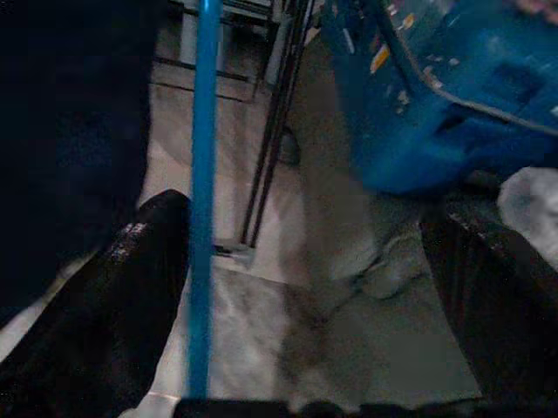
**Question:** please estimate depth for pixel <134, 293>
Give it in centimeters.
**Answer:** Roughly 7 centimeters.

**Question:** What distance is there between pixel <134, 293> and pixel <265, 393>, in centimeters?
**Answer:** Roughly 76 centimeters.

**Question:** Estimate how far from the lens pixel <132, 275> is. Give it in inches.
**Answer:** Roughly 3 inches.

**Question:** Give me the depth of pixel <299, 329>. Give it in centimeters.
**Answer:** Roughly 83 centimeters.

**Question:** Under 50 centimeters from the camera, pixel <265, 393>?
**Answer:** No.

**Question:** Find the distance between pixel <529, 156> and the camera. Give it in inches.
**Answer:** Roughly 17 inches.

